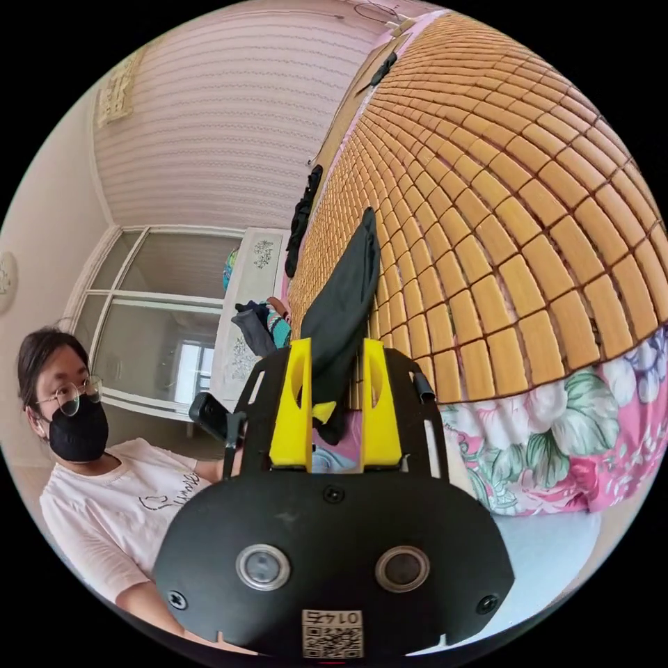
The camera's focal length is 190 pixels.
- Tell me if the point at (285, 204) is farther away than the point at (380, 321). Write 1 for yes and 0 for no.
= 1
- Could you estimate how far the point at (443, 207) is from the camera? [centimetres] Just the number.
= 14.2
- Let me check the distance from the point at (380, 321) to the point at (488, 417). [centimetres] Just the number.
= 15.7
- Please determine how far apart the point at (285, 204) and the point at (169, 268) are. [centimetres] Just the number.
= 147.5
- How far is the point at (271, 370) from where the picture was taken? [centimetres] Just the number.
= 9.1
- Say whether the point at (169, 268) is located less than 90 centimeters from the camera that shot this. Write 1 for yes and 0 for no.
= 0
- Identify whichever of the point at (344, 220) and the point at (488, 417) lies farther from the camera.
= point at (344, 220)
- distance from the point at (271, 370) to the point at (344, 220)? [centimetres] Just the number.
= 44.8
